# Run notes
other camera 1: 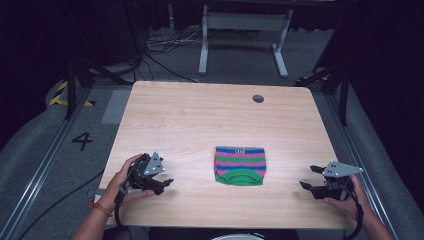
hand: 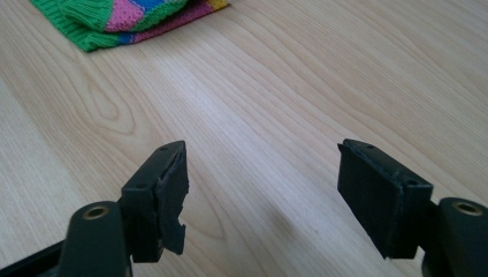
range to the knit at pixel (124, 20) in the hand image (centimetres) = 16
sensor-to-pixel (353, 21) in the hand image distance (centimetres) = 22
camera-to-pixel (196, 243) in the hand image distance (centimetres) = 12
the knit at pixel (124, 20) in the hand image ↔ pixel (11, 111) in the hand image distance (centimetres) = 8
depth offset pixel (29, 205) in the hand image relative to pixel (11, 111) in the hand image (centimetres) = -2
